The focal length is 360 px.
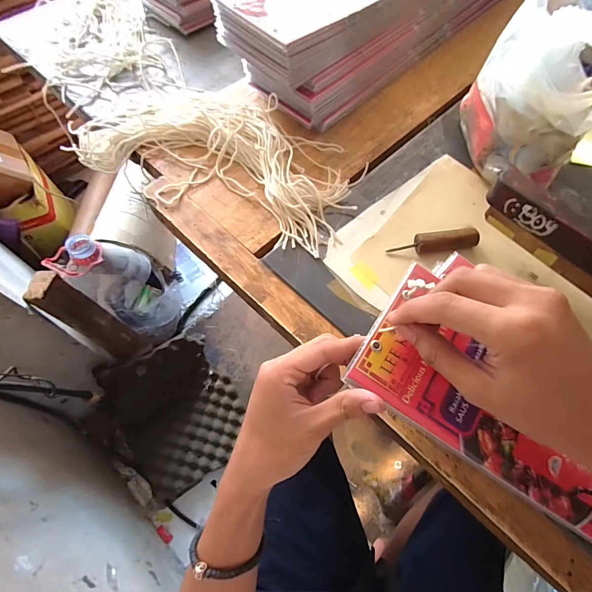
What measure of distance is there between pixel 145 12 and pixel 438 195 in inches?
21.40

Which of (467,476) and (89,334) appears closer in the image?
(467,476)

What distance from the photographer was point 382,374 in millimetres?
243

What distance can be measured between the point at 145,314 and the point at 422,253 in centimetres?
91.5

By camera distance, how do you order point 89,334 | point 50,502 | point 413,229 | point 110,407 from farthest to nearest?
point 110,407 > point 89,334 > point 50,502 > point 413,229

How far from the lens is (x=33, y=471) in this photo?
28.83 inches

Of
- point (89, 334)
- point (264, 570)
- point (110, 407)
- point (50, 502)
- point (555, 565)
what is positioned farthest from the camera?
point (110, 407)

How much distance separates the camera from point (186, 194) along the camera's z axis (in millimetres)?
426

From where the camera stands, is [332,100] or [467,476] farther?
[332,100]

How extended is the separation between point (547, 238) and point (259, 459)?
0.32 m

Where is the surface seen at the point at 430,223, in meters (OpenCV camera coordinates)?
(0.152, -0.079, 0.402)

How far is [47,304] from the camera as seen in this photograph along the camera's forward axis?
79.5cm

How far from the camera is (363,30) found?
43.8 centimetres

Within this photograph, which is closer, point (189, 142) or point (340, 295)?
point (340, 295)

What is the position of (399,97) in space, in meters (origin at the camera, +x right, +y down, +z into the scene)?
(0.146, -0.270, 0.514)

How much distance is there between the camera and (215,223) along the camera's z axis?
1.334ft

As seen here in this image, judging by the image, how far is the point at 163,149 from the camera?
0.45 meters

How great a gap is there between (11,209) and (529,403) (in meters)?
1.34

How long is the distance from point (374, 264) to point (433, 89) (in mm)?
320

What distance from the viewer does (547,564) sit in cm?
25.7

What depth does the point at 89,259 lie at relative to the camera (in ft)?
3.02

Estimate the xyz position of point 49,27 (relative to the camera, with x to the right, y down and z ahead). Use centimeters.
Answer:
(-35.9, -39.1, 59.7)

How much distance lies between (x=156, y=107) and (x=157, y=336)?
814mm
